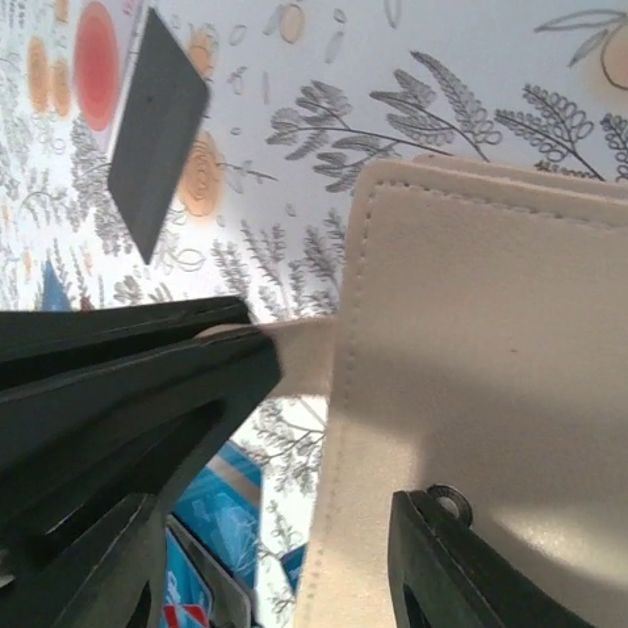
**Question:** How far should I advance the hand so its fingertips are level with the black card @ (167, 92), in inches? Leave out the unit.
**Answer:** 5.9

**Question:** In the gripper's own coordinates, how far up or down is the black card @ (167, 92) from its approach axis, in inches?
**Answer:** up 2.3

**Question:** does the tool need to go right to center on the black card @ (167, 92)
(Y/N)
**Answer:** N

